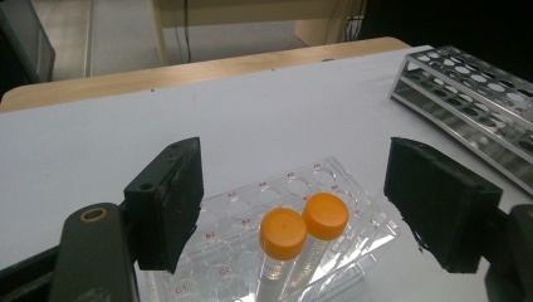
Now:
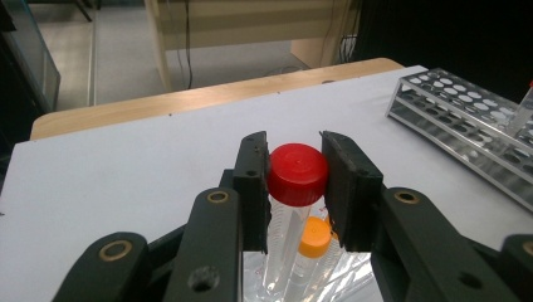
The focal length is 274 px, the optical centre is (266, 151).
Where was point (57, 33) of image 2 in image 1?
[53, 8]
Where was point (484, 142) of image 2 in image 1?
[497, 128]
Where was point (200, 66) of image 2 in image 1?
[200, 45]
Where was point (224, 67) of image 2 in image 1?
[225, 47]
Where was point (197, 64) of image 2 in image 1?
[197, 44]
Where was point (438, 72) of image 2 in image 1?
[448, 50]
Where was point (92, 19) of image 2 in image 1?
out of view
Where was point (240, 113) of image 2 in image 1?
[229, 91]
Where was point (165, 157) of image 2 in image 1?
[142, 136]
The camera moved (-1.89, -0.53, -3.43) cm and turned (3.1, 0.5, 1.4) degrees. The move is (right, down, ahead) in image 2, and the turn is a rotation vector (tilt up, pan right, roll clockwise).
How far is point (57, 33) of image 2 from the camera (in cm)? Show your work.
Match in image 1: (53, 8)
Lens distortion: small
Corrected for the turn = (53, 8) rotated by (-3.1, -0.5, -1.4) degrees = (51, 31)
Shift in x = 51 − 57 = -6 px, too small to triangulate
Depth ≈ 244.0 cm
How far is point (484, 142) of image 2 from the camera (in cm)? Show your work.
Match in image 1: (497, 128)
Lens distortion: small
Corrected for the turn = (497, 128) rotated by (-3.1, -0.5, -1.4) degrees = (492, 137)
Shift in x = 492 − 484 = 8 px, too small to triangulate
Depth ≈ 36.4 cm
